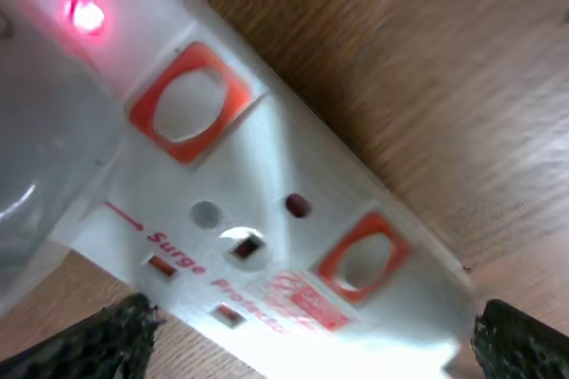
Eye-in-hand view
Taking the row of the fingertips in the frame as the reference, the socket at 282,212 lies above it.
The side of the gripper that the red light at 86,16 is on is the left.
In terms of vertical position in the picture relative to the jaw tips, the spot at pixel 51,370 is further down.
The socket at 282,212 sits 3.4 cm from the gripper's fingertips.
